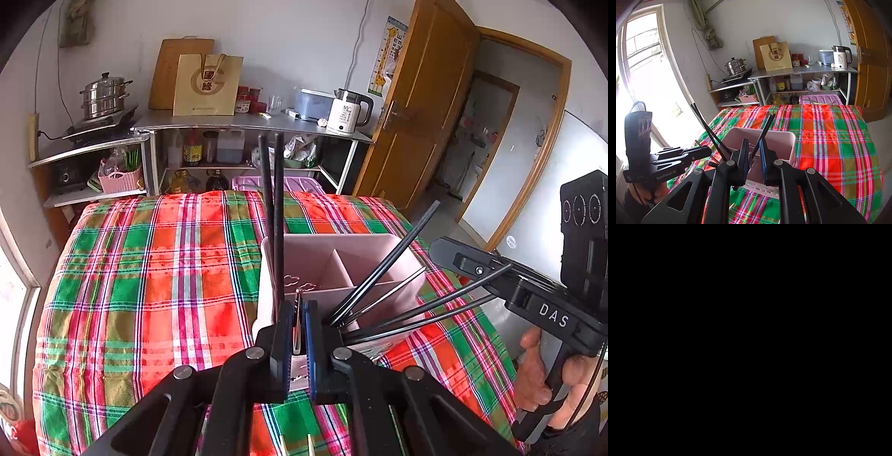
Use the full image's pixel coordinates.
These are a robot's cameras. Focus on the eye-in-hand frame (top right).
Input: How far back from the lens is the pink divided utensil holder at <781, 143> in cm?
Output: 19.9cm
Input: Which one's further back, the surface at <809, 89> or the surface at <804, 168>?
Output: the surface at <809, 89>
Input: Quick check: how far is the pink divided utensil holder at <781, 143> from the surface at <766, 41> in cm?
Output: 139.3cm
Input: Which is nearer to us in this shot, the surface at <747, 62> or the surface at <766, 41>?
Output: the surface at <766, 41>
Input: From where this photo was taken, how far away is the surface at <823, 145> in cm?
Output: 26.6cm
Input: In the actual world, the surface at <747, 62> is how far from the surface at <777, 104> in cm?
Output: 76.1cm
